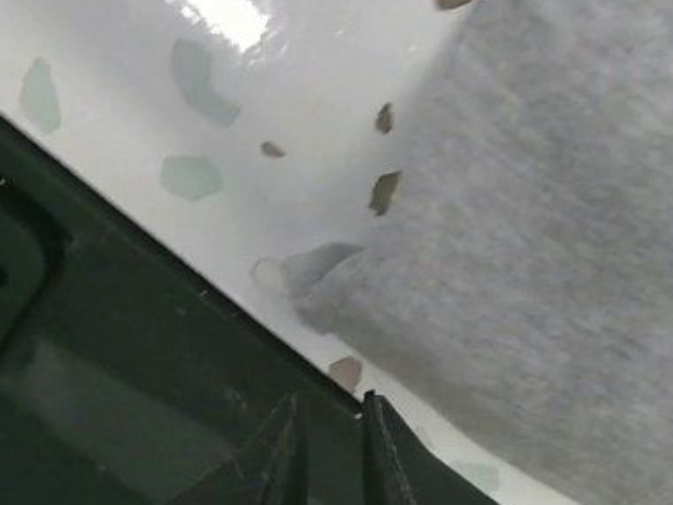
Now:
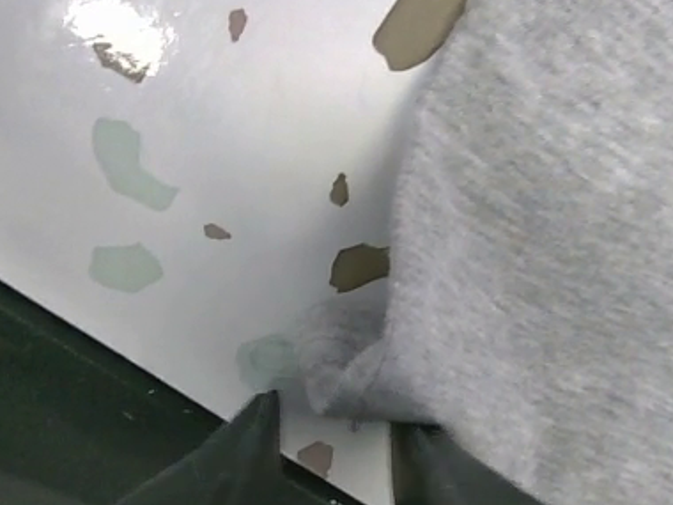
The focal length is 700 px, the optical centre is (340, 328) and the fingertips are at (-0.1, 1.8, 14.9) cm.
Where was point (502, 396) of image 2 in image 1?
[515, 325]
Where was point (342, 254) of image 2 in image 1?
[382, 179]
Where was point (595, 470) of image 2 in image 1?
[603, 407]
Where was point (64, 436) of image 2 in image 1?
[125, 326]
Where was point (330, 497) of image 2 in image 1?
[353, 410]
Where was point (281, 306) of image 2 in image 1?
[322, 223]
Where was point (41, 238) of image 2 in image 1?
[121, 144]
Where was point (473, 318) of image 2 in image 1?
[490, 244]
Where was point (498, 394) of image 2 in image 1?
[510, 322]
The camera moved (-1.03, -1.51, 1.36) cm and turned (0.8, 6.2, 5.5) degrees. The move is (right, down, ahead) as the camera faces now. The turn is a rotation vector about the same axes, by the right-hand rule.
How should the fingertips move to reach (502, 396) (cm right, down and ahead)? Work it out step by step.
In image 1: (515, 325)
Lens distortion: small
With the camera's turn undone = (515, 325) rotated by (-0.8, -6.2, -5.5) degrees = (436, 322)
Disparity in y = 322 - 396 = -74 px
Pixels from centre = 322 - 328 = -6 px
Depth = (focal length * move down - pixels from centre * move ahead) / disparity = (700 * (-1.51) - (-6) * 1.36) / (-74) = (-1057 - (-8.16)) / (-74) = -1048.84 / (-74) = 14.2 cm
Right of the camera = (x - centre x) * depth / focal length = (502 - 340) * 14.2 / 700 = 3.3 cm
Down from the camera = (y - centre y) * depth / focal length = (396 - 328) * 14.2 / 700 = 1.4 cm
Offset = (right, down, depth) - fingertips = (3.3, 1.4, 14.2) - (-0.1, 1.8, 14.9) = (3.4, -0.4, -0.7) cm
Is that point where the fingertips would close? maybe
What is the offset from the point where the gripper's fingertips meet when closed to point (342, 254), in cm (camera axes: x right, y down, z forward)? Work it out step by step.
In image 1: (382, 179)
Lens distortion: small
With the camera's turn undone = (382, 179) rotated by (-0.8, -6.2, -5.5) degrees = (292, 189)
Disparity in y = 189 - 254 = -65 px
Pixels from centre = 189 - 328 = -139 px
Depth = (focal length * move down - pixels from centre * move ahead) / disparity = (700 * (-1.51) - (-139) * 1.36) / (-65) = (-1057 - (-189.04)) / (-65) = -867.96 / (-65) = 13.4 cm
Right of the camera = (x - centre x) * depth / focal length = (342 - 340) * 13.4 / 700 = 0.0 cm
Down from the camera = (y - centre y) * depth / focal length = (254 - 328) * 13.4 / 700 = -1.4 cm
Offset = (right, down, depth) - fingertips = (0.0, -1.4, 13.4) - (-0.1, 1.8, 14.9) = (0.1, -3.2, -1.5) cm
Is that point where the fingertips would close? no
